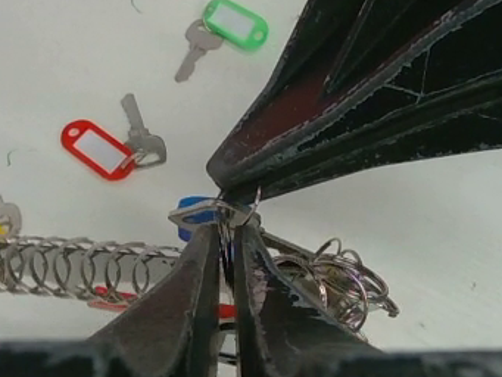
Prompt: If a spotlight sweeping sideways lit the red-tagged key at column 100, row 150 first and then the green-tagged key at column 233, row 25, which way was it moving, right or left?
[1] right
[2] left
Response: [1]

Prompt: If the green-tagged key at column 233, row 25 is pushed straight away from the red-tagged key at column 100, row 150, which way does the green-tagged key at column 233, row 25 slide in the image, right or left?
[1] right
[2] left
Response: [1]

